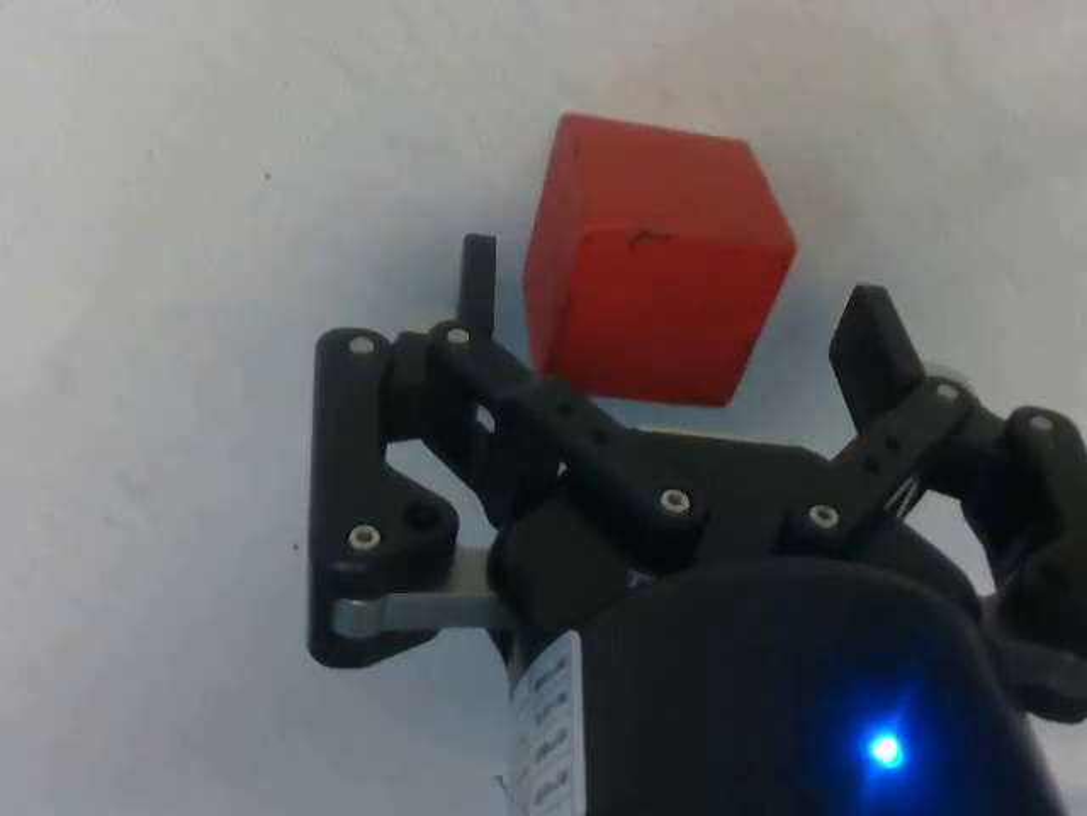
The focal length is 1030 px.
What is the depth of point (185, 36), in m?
0.233
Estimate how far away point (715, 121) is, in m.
0.260
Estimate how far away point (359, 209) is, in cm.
26.6
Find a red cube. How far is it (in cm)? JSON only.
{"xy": [663, 247], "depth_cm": 22.2}
